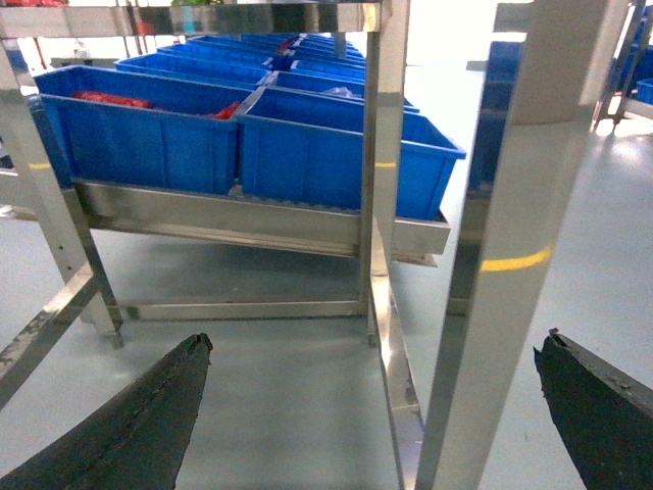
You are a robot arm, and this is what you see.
Q: Which is the more faraway one, the point at (566,412) or the point at (190,156)?
Options: the point at (190,156) | the point at (566,412)
A: the point at (190,156)
Q: From the viewpoint of this shot, is the point at (123,314) under 600 mm away?
Options: No | Yes
A: No
Q: How far away does the point at (317,183) sit from the point where this was shot?
Options: 522 mm | 895 mm
A: 895 mm
Q: The point at (534,299) — depth?
Options: 223 mm | 373 mm | 133 mm | 79 mm
A: 223 mm
Q: What distance is the point at (555,200) from the camera at?
Options: 191 mm | 88 mm
A: 191 mm
Q: From where this photo was taken, how far away is the point at (581,49)?
Options: 320 mm | 157 mm
A: 157 mm
Q: How far are the point at (123,314) and the point at (190,156) from each other?
Options: 396 mm | 850 mm
A: 396 mm
